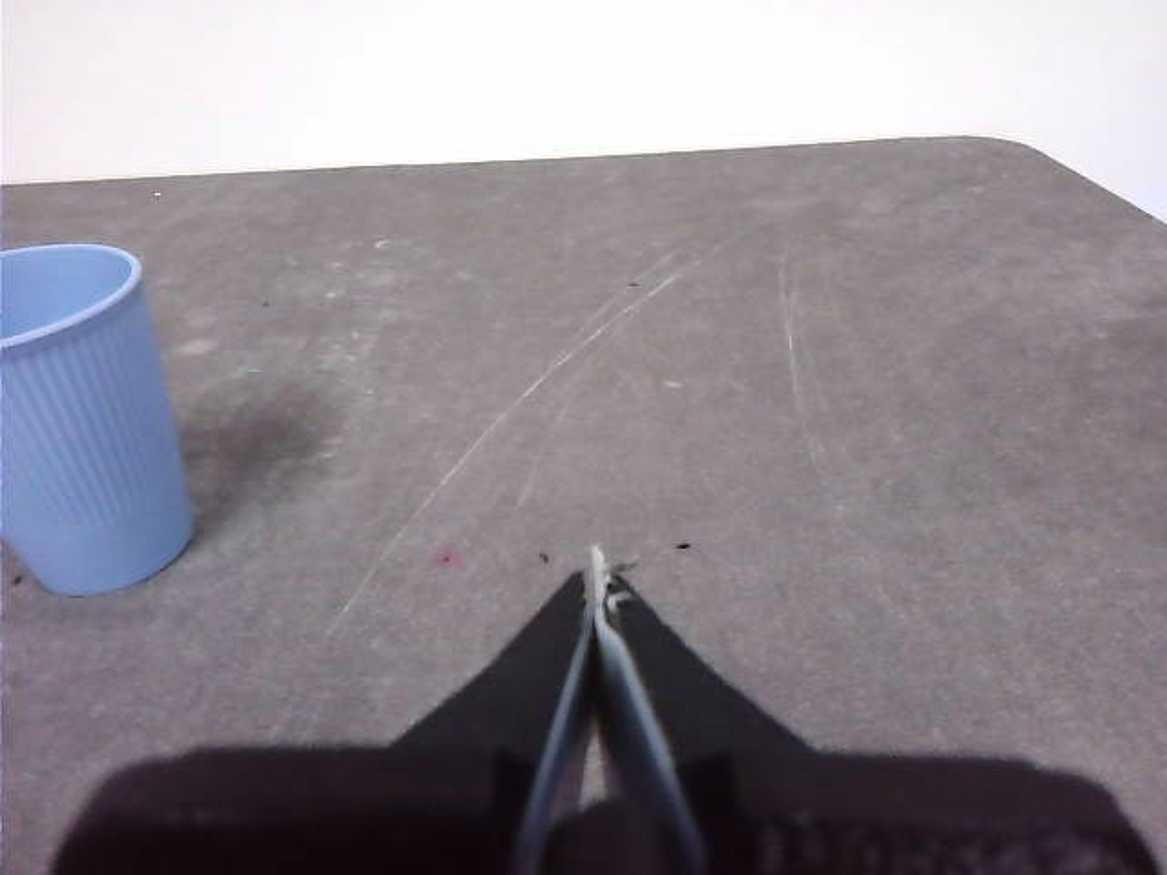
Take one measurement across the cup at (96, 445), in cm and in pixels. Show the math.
Actual size: about 12.2 cm
Endpoints: (96, 245), (96, 593)
Size in pixels = 593 - 245 = 348 px
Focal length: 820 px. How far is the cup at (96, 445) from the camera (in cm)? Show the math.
Depth = focal length * actual size / size in pixels = 820 * 12.2 / 348 = 28.7 cm
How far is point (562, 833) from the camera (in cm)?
9.7
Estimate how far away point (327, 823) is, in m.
0.052
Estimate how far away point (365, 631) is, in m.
0.277
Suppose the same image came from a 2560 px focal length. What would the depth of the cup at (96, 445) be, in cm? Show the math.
Depth = focal length * actual size / size in pixels = 2560 * 12.2 / 348 = 89.7 cm
